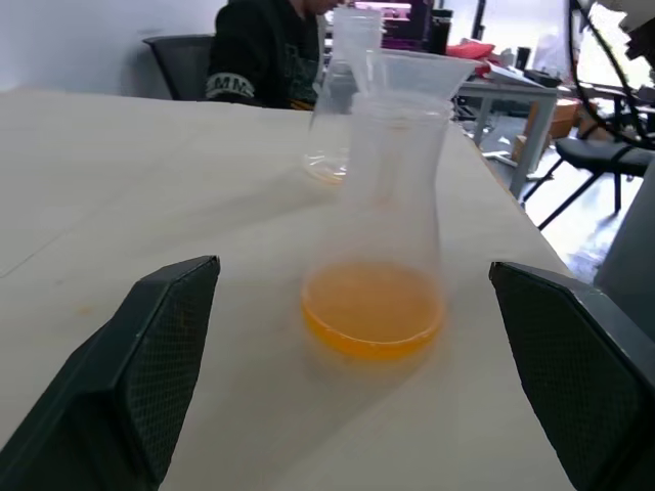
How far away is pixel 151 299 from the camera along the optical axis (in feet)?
0.230

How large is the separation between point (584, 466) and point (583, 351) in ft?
0.063

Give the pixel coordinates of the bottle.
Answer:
(376, 214)

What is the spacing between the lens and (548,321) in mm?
77

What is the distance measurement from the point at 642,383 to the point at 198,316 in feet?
0.255

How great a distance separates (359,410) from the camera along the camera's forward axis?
196 millimetres

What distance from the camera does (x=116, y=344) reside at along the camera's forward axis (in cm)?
6.1

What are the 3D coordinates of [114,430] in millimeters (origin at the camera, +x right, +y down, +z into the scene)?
(-31, 27, 58)

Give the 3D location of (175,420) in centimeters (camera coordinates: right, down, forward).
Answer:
(-2.7, 3.2, 7.3)

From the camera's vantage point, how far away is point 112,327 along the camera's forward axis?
6.4cm

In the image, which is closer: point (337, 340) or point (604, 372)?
point (604, 372)

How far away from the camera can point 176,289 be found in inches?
2.94

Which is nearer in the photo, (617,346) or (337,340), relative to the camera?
(617,346)

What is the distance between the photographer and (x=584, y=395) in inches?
2.57

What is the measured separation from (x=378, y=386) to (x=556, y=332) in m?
0.147

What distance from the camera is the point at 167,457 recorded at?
0.070m

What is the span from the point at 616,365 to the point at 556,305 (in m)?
0.016

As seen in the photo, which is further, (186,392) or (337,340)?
(337,340)
